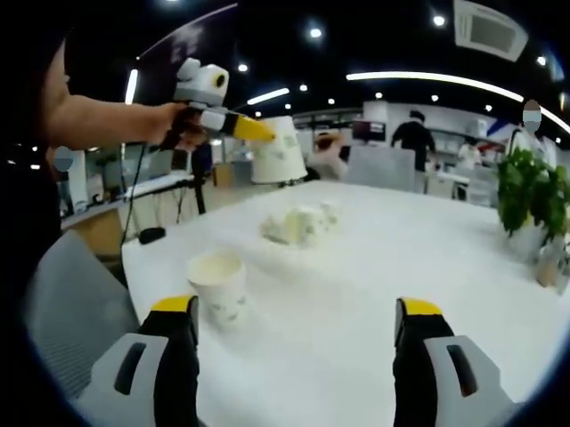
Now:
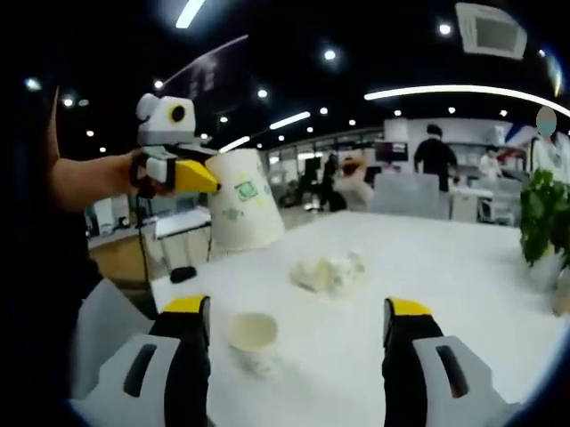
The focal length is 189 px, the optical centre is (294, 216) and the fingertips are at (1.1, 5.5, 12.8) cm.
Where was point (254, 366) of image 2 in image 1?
[218, 311]
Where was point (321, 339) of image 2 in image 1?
[291, 287]
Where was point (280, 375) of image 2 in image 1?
[247, 326]
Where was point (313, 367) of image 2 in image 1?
[284, 316]
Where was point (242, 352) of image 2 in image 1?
[204, 291]
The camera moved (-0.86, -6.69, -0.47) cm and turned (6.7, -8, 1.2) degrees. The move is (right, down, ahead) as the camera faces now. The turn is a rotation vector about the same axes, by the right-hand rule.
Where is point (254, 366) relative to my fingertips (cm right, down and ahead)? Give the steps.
Match in image 1: (218, 311)
Lens distortion: too large to triangulate
Estimated depth ≈ 19.0 cm
Right of the camera ≈ -5.3 cm
Down from the camera ≈ 20.0 cm
From the fingertips = (right, down, depth) − fingertips = (-5.3, 20.0, 19.0) − (1.1, 5.5, 12.8) = (-6.4, 14.5, 6.2) cm
If I closed now, would that point be between the fingertips? no
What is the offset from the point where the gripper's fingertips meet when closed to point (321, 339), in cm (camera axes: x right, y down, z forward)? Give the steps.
Match in image 1: (291, 287)
Lens distortion: too large to triangulate
Estimated depth ≈ 27.8 cm
Right of the camera ≈ 4.7 cm
Down from the camera ≈ 21.5 cm
From the fingertips = (right, down, depth) − fingertips = (4.7, 21.5, 27.8) − (1.1, 5.5, 12.8) = (3.6, 16.0, 15.0) cm
If I closed now, would that point be between the fingertips? no
